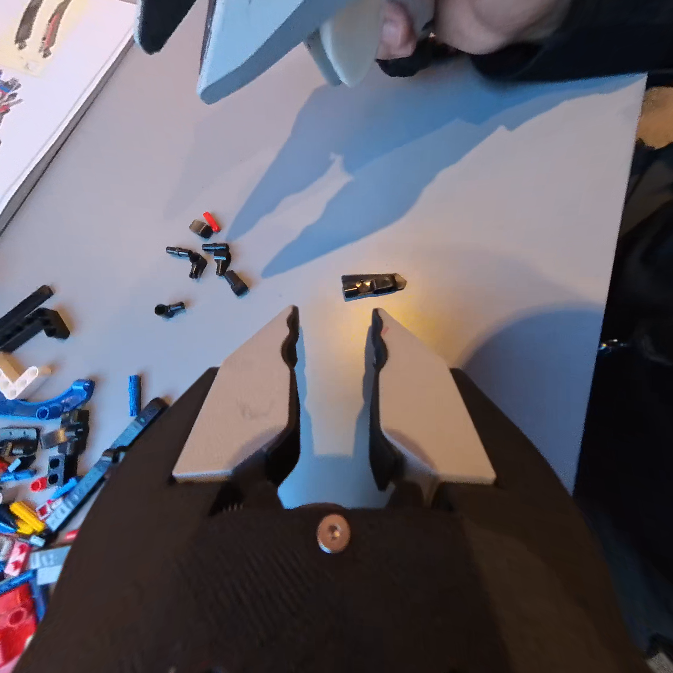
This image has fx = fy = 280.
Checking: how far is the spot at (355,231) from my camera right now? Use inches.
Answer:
Around 7.1 inches.
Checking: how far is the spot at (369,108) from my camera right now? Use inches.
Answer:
Around 7.7 inches.
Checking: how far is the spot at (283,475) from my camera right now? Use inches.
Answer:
Around 3.0 inches.
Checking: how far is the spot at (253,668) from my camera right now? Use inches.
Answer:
Around 1.5 inches.
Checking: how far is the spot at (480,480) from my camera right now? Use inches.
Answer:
Around 2.4 inches.
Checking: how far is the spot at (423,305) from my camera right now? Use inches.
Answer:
Around 6.7 inches.
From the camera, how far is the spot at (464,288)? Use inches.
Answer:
Around 6.7 inches.
